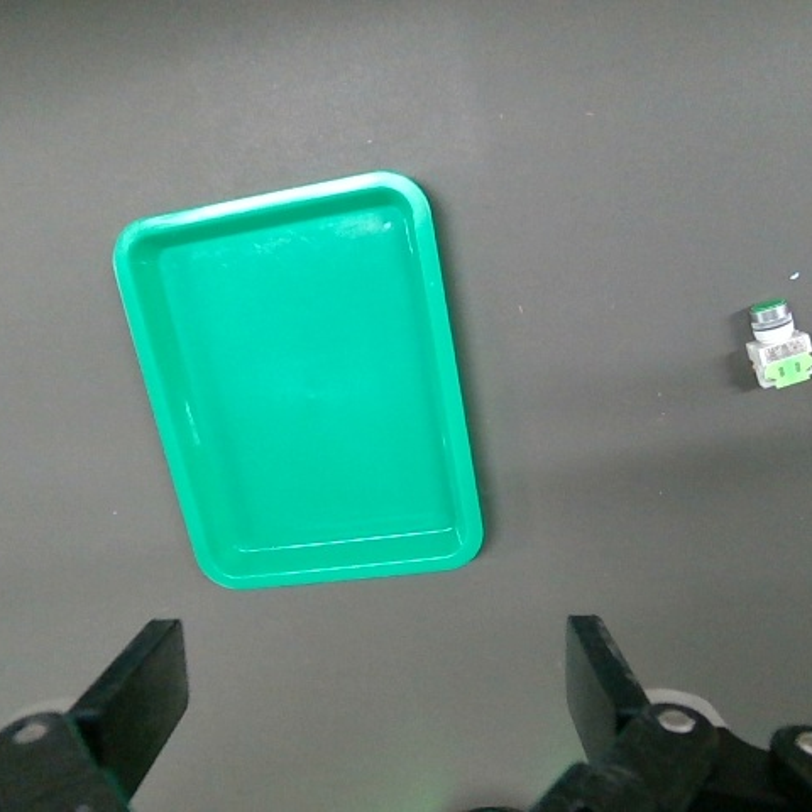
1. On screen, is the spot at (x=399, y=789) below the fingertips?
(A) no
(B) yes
B
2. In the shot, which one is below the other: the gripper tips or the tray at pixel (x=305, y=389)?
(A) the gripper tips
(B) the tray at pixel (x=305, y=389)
A
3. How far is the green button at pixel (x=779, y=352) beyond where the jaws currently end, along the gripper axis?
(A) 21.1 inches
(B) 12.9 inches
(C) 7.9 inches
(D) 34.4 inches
B
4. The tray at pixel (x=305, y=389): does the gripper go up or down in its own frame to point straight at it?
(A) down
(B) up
B
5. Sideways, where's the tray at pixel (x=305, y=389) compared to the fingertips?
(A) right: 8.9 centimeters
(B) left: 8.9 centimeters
B
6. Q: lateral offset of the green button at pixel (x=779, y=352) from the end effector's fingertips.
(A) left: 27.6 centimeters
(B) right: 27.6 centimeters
B
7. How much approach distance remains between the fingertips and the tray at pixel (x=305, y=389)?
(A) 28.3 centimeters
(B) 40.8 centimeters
B
